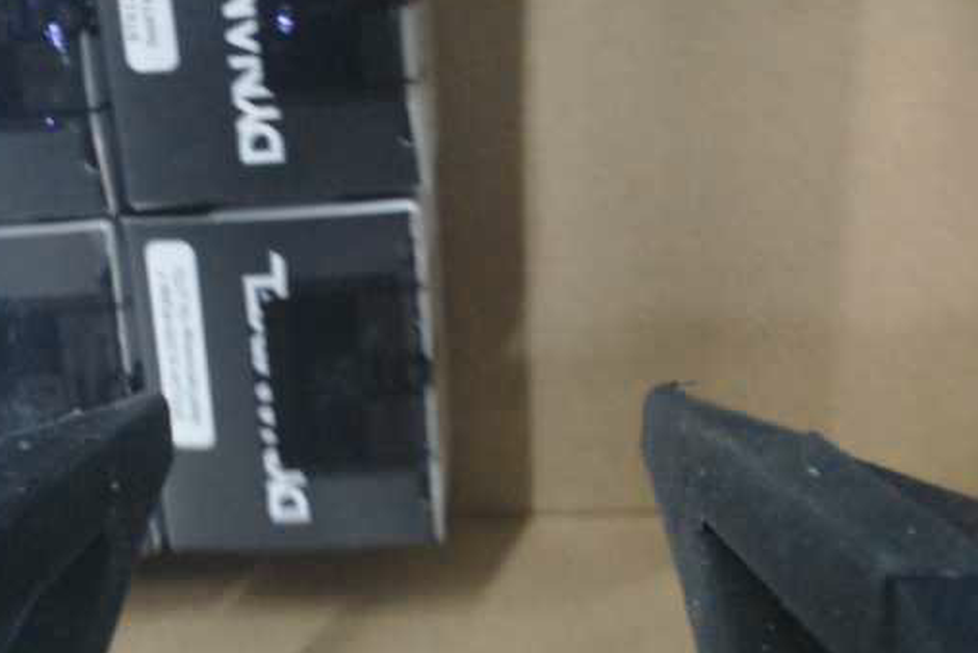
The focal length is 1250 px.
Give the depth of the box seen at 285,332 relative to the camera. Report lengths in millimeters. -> 205 mm
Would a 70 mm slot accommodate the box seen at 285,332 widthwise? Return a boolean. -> true
